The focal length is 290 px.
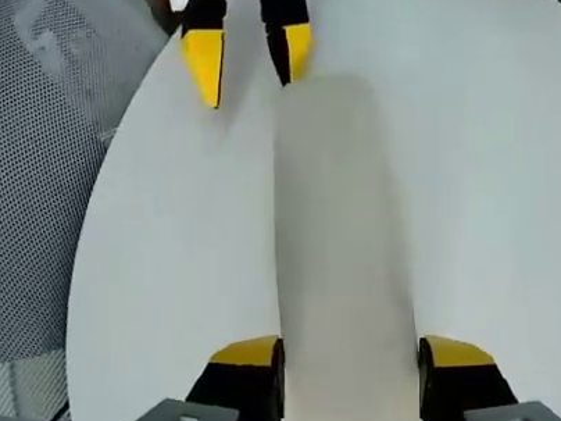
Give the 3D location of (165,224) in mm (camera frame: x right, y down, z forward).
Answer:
(-74, 9, 180)

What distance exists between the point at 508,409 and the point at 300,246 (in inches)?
4.13

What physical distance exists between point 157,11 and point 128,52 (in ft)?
0.199

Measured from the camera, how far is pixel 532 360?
0.102 metres

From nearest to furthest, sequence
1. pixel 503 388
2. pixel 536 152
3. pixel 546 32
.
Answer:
1. pixel 503 388
2. pixel 536 152
3. pixel 546 32

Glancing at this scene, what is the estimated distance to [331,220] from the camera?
131 millimetres

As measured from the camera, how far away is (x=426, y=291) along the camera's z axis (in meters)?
0.132

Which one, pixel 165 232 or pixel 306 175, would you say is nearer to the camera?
pixel 306 175

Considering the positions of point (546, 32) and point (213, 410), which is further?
point (546, 32)

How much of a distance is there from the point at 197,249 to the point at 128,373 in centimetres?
9.8

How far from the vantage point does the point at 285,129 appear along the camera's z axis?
17.3 centimetres

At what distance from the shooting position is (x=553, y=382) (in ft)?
0.300

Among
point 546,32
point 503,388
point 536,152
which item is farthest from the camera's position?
point 546,32

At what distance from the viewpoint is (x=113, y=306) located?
0.553 ft

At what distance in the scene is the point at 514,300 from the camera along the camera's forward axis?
11.7cm

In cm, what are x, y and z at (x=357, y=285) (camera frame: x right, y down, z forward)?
(3.1, 3.1, 11.7)

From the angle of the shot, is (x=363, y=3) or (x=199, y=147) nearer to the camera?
(x=199, y=147)

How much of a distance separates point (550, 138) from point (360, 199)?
16.3 centimetres

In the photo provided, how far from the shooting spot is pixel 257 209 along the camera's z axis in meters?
0.169

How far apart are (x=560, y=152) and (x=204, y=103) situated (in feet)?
0.887

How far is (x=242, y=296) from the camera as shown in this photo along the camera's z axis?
0.153 m

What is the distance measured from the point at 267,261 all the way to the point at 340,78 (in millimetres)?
134

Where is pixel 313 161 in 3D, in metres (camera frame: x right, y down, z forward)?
(0.017, -0.025, 0.151)
